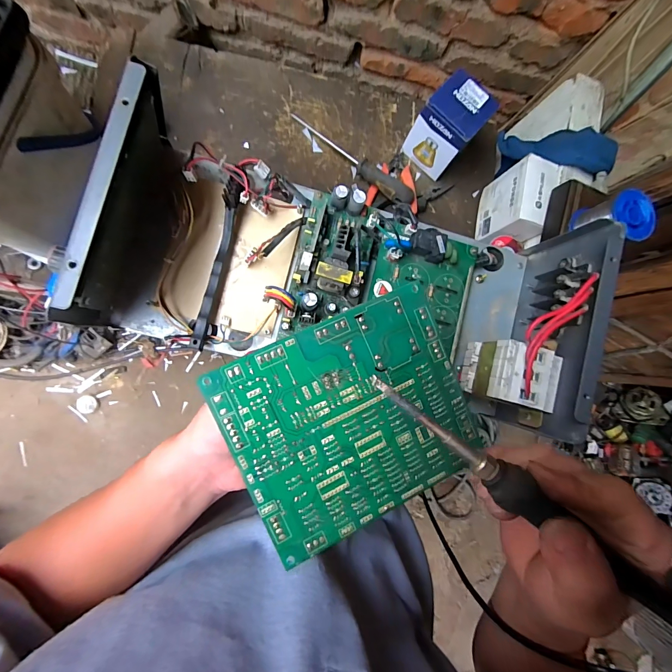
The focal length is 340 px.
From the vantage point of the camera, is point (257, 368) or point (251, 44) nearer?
point (257, 368)

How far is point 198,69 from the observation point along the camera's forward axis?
0.52 meters

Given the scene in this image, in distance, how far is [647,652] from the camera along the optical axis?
1.05m

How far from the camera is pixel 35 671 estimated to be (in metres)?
0.16

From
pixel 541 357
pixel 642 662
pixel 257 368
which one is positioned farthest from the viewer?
pixel 642 662

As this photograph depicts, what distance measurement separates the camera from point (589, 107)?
508 mm

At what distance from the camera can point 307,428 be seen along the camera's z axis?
0.20 meters

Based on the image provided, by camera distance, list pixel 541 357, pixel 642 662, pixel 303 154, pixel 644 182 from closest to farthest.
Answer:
pixel 541 357, pixel 303 154, pixel 644 182, pixel 642 662

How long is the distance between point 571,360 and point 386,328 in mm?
222

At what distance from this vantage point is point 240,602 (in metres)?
0.22

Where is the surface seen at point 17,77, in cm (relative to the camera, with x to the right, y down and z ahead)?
(-28.5, -23.1, 30.6)

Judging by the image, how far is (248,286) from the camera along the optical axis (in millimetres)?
347

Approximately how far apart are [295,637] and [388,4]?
0.84 meters

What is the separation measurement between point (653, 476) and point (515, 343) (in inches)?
51.39

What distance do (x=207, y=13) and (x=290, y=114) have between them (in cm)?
29.4

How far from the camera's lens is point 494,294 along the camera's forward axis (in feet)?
1.33

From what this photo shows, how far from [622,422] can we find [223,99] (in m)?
1.54

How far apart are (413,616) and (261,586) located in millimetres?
173

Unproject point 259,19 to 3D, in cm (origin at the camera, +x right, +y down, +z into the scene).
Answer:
(-14.0, -57.9, 62.8)

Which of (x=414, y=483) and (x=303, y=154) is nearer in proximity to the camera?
(x=414, y=483)

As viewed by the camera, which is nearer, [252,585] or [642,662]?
[252,585]

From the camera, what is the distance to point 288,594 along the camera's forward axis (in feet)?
0.74

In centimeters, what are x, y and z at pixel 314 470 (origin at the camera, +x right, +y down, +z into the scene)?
(-1.2, 7.7, 19.7)
